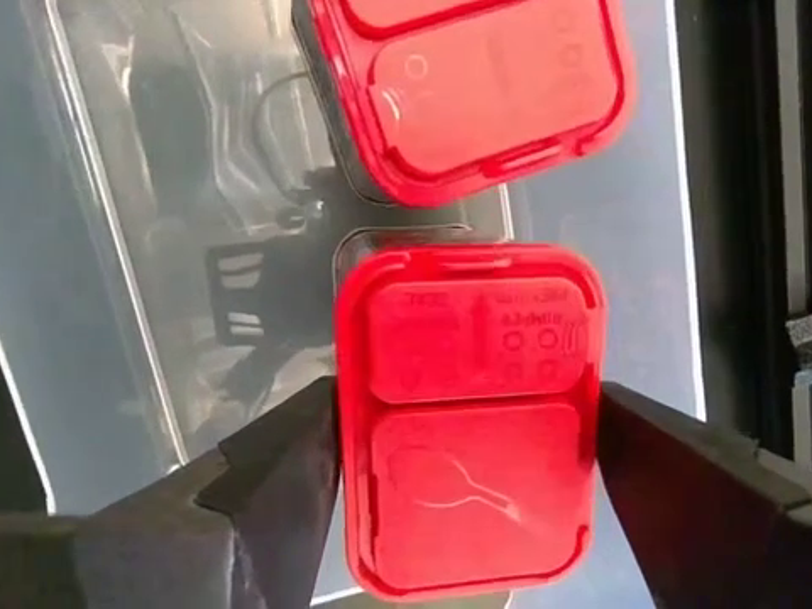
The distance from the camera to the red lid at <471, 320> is 87 mm.
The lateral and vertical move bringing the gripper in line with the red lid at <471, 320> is 3 mm left and 23 mm up.
